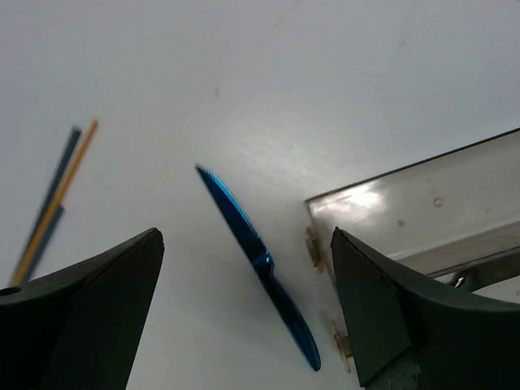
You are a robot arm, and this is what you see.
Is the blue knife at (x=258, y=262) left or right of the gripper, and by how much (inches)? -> right 0.2
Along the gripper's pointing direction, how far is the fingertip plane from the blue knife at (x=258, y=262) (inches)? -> 2.4
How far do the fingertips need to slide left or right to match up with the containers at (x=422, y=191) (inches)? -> right 5.9
